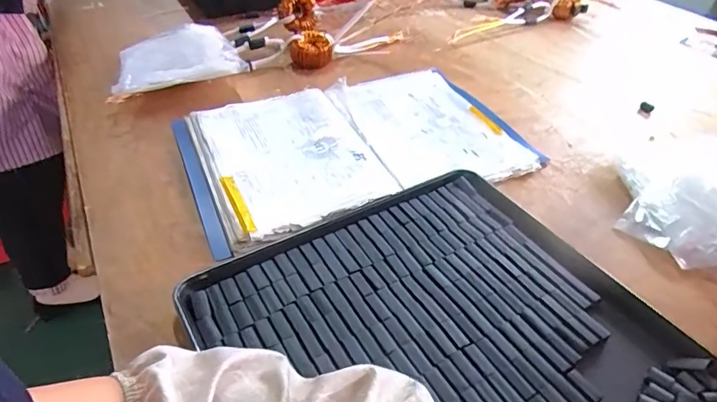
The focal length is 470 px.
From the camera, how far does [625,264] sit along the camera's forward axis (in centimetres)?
54.8

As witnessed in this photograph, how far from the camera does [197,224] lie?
1.804 ft

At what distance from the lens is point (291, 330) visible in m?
0.437

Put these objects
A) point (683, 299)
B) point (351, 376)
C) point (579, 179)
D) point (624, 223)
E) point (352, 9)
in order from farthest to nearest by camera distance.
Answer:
point (352, 9)
point (579, 179)
point (624, 223)
point (683, 299)
point (351, 376)

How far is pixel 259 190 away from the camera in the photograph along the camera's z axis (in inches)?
23.25

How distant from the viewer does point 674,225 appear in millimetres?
555

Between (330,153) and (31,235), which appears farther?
(31,235)

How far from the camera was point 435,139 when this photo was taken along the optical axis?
71.7cm

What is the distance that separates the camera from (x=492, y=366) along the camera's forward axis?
41.7cm

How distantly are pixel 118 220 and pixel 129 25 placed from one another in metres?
0.780

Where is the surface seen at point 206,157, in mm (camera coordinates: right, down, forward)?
(-206, -59, 634)

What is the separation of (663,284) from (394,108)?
453 millimetres

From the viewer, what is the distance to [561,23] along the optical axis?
1118 millimetres

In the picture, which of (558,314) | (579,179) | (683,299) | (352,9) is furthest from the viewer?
(352,9)

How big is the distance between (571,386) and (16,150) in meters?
1.033

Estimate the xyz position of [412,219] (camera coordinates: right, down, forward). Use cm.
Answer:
(6.5, 2.3, 55.9)

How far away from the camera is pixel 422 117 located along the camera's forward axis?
2.519 ft

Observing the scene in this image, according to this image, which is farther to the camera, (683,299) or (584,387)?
(683,299)

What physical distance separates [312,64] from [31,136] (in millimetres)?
578

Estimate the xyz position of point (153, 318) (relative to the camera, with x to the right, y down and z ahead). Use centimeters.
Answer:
(-20.2, 11.5, 45.9)

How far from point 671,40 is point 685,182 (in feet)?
2.653

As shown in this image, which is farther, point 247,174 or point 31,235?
point 31,235

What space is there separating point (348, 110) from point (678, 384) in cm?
56.2
